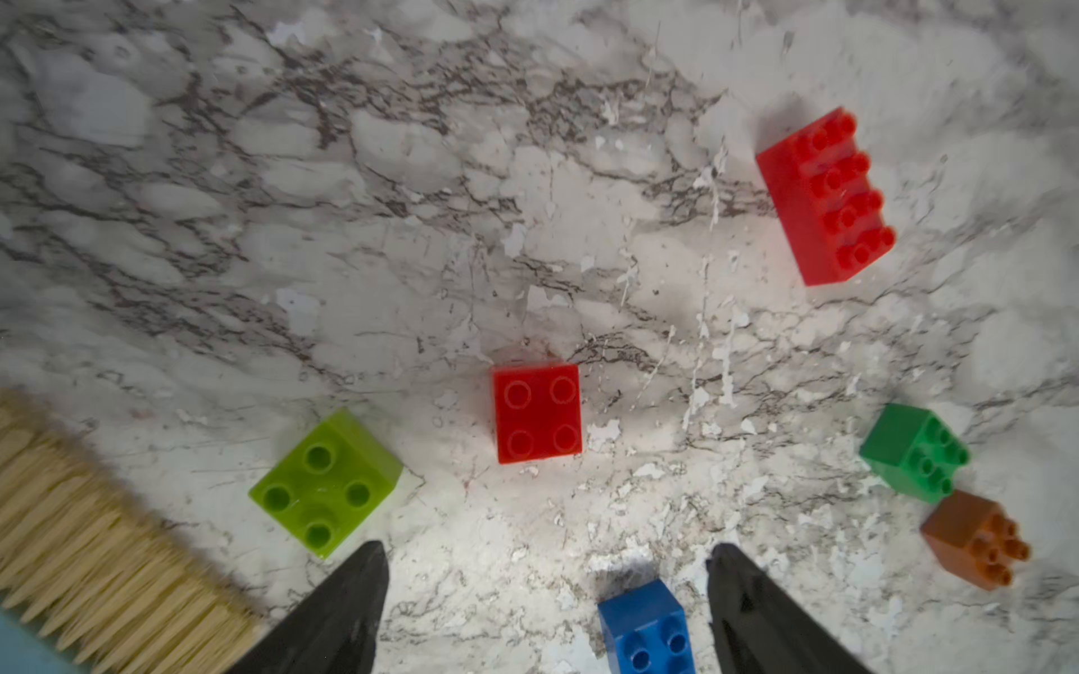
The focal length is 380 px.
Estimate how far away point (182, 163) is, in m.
0.13
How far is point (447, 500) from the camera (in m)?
0.15
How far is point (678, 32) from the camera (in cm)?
16.7
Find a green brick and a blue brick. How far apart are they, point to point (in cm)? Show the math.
Green brick: pixel (320, 492), depth ~ 12.2 cm
Blue brick: pixel (642, 619), depth ~ 15.4 cm
Difference across the image ~ 12.7 cm
Depth difference = 15.4 - 12.2 = 3.2 cm
Total distance = sqrt(difference across the image**2 + depth difference**2) = sqrt(12.7**2 + 3.2**2) = 13.1 cm
